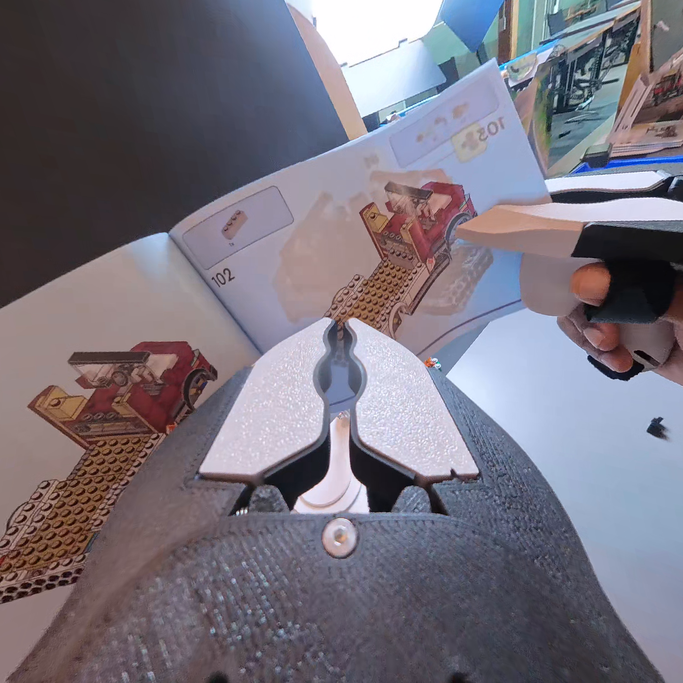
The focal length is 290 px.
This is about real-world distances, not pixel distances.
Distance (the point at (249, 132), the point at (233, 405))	6 inches
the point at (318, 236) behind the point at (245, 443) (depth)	3 inches
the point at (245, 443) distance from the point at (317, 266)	4 inches
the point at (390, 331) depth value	7 inches
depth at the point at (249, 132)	6 inches
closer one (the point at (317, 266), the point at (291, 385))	The point at (291, 385)
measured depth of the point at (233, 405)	3 inches
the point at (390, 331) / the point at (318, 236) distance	3 inches
